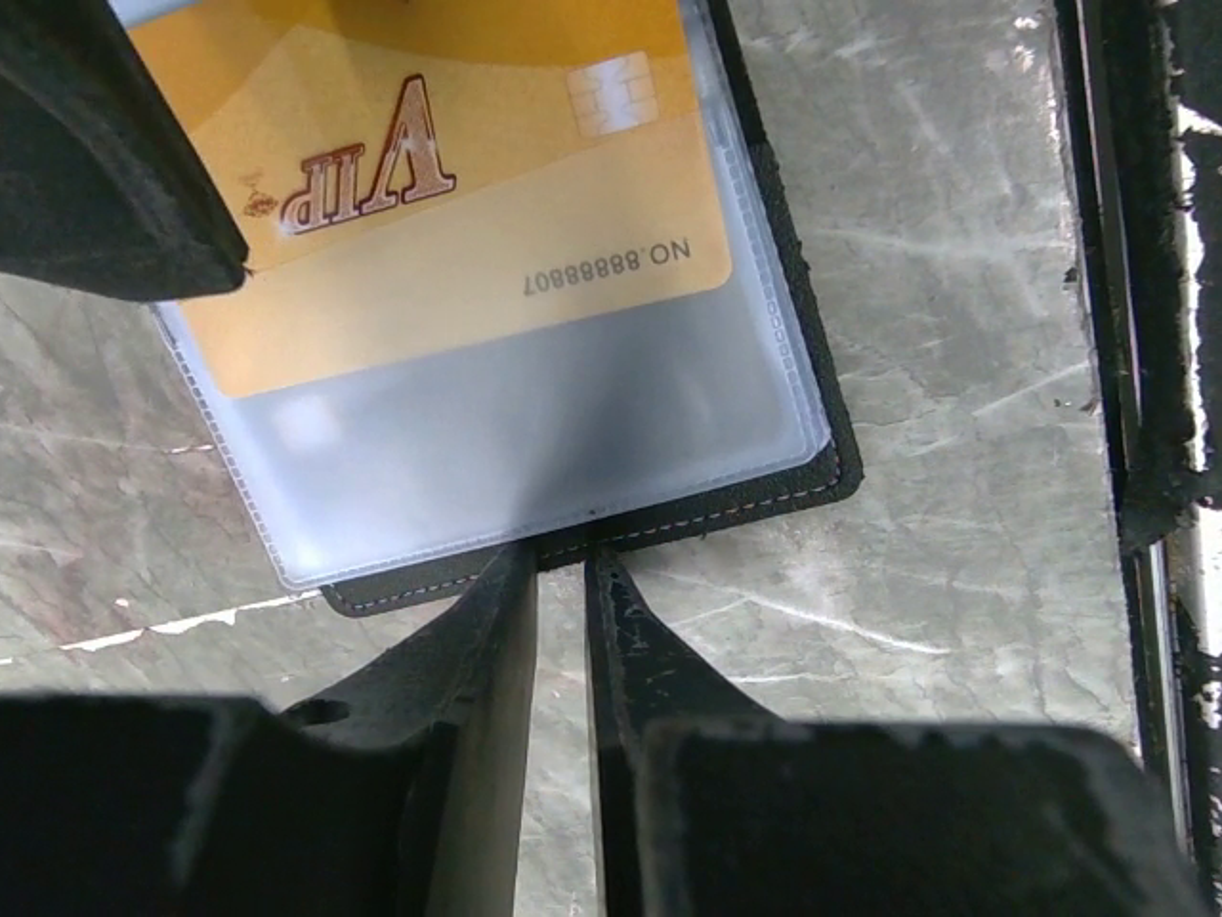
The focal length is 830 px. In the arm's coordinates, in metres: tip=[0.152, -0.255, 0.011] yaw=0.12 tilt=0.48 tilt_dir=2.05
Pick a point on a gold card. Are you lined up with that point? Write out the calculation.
Gold card: pixel (449, 144)
Going straight down, the gripper lands at: (568, 549)
Error right in the image ≈ -0.013 m
Error up in the image ≈ 0.071 m
Image right, in the arm's axes = (cos(yaw), sin(yaw)) = (cos(0.12), sin(0.12)) = (0.993, 0.120)
Image up, in the arm's axes = (-sin(yaw), cos(yaw)) = (-0.120, 0.993)
Move = error right · image right + error up · image up = -0.013 · (0.993, 0.120) + 0.071 · (-0.120, 0.993) = (-0.021, 0.069) m
Goal = tip + move = (0.152, -0.255) + (-0.021, 0.069) = (0.131, -0.186) m
Distance to move = √((-0.021)² + 0.069²) = 0.072 m
Lined up (within 0.02 m)? 0.072 ≥ 0.02, so no
